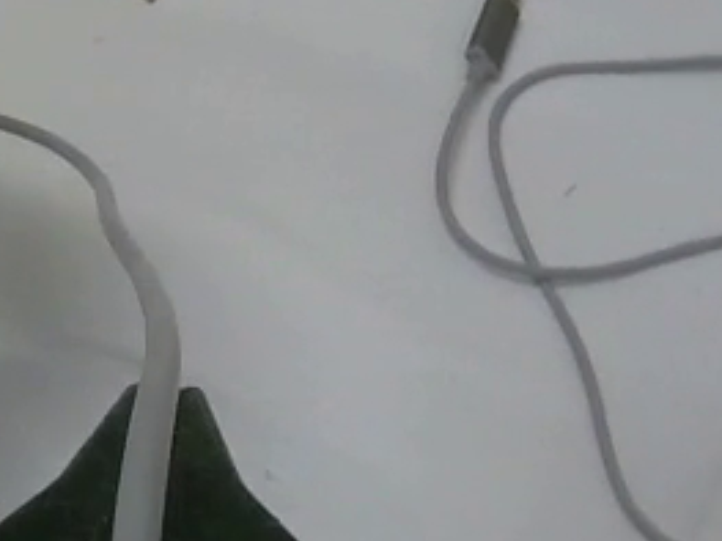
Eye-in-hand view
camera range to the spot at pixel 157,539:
8.9 cm
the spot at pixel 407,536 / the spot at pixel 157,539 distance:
28.5 cm
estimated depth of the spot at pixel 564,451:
38.3 cm
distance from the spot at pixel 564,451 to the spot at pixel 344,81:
17.3 cm
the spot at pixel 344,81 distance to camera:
44.9 cm
